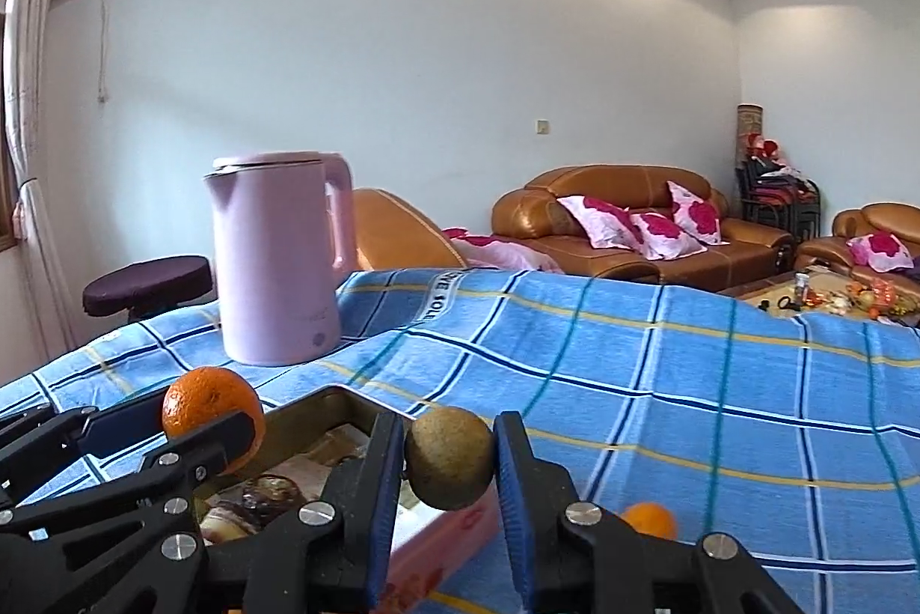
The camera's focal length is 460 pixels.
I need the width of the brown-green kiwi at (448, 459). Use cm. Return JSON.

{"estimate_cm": 2.1}

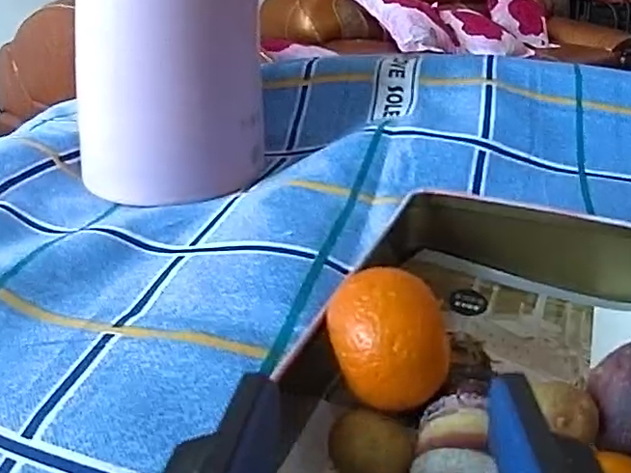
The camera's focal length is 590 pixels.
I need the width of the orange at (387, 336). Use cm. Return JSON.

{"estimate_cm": 3.7}

